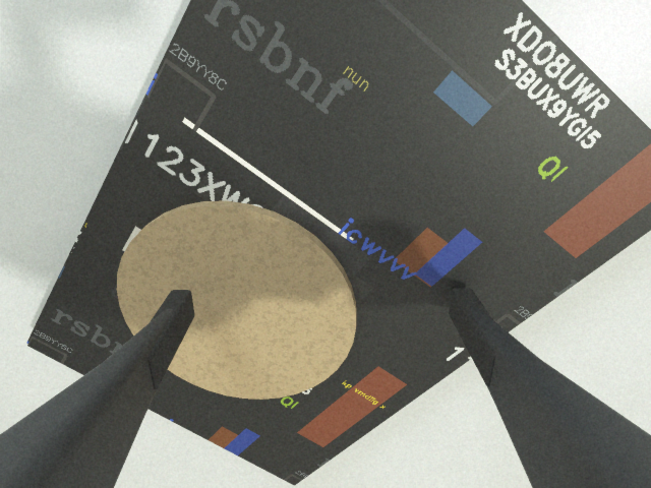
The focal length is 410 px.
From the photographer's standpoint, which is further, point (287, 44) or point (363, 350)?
point (363, 350)

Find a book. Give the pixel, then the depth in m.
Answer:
[376, 173], 0.124 m

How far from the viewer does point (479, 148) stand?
0.117 meters

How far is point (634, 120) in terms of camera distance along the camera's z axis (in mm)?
109

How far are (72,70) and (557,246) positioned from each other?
163 millimetres

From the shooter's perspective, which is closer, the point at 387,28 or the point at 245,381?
the point at 387,28

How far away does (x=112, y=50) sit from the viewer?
125mm

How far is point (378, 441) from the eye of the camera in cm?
20.4

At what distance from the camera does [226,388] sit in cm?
17.2

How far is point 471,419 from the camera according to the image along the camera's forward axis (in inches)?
7.47

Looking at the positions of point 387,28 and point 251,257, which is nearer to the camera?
point 387,28

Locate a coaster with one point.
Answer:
[242,298]

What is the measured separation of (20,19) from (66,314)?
106mm

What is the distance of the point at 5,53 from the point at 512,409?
0.178 m

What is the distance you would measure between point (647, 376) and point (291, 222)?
6.21 inches

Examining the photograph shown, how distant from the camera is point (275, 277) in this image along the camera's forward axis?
5.57 inches

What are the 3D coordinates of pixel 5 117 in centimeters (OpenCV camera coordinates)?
(-10.9, -4.3, 14.0)

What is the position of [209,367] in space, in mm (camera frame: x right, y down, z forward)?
(-47, 50, 167)

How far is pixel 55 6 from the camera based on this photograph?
121mm
